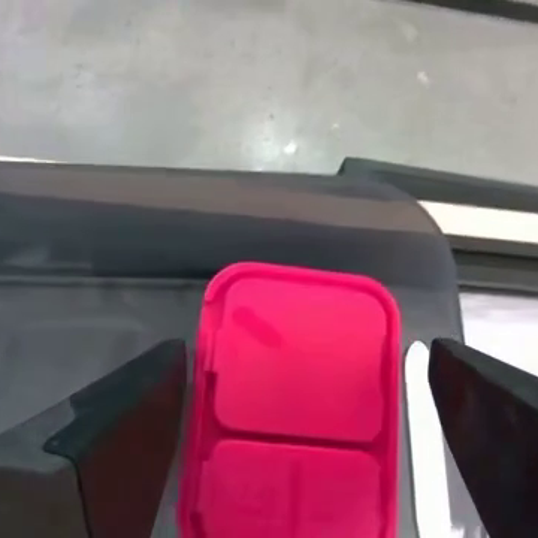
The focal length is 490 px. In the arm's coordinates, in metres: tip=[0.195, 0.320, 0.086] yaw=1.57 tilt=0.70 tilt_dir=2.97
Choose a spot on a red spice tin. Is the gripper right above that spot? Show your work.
Red spice tin: at (293, 396)
Spot straight below the gripper: (310, 358)
Error right in the picture ≈ -0.005 m
Error up in the picture ≈ -0.009 m
Picture right, in the arm's axes = (cos(yaw), sin(yaw)) = (cos(1.57), sin(1.57)) = (0.001, 1.000)
Picture up, in the arm's axes = (-sin(yaw), cos(yaw)) = (-1.000, 0.001)
Move = error right × picture right + error up × picture up = -0.005 × (0.001, 1.000) + (-0.009) × (-1.000, 0.001) = (0.009, -0.005) m
Target = tip + move = (0.195, 0.320) + (0.009, -0.005) = (0.204, 0.315) m
Length of the move = √(0.009² + (-0.005)²) = 0.010 m
Lined up (within 0.02 m)? 0.010 < 0.02, so yes
